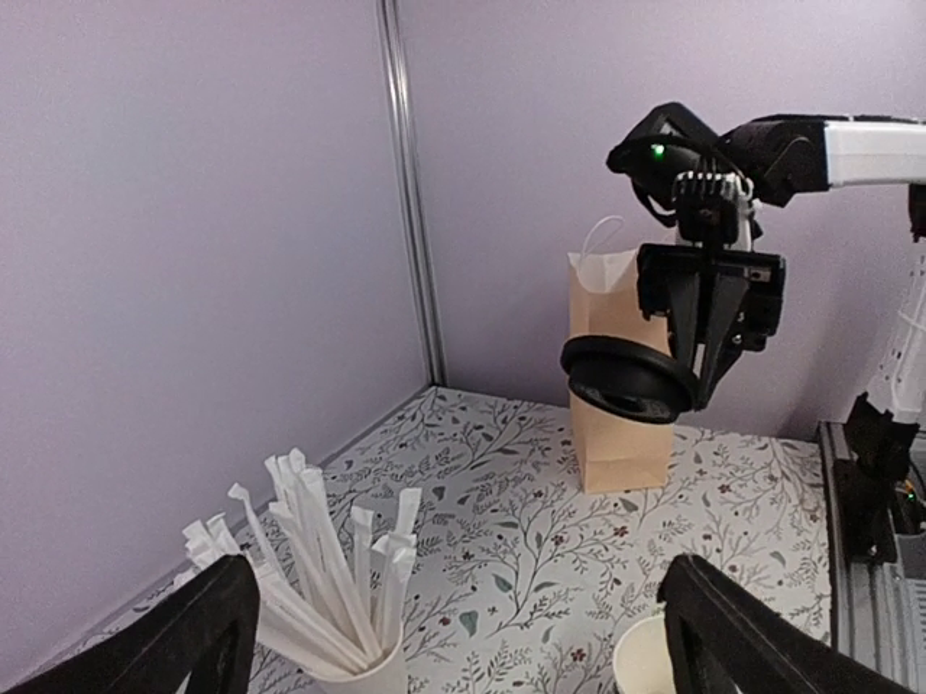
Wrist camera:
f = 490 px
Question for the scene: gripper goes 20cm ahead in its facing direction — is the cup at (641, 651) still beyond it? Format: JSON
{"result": false}

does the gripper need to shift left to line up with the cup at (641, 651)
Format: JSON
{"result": false}

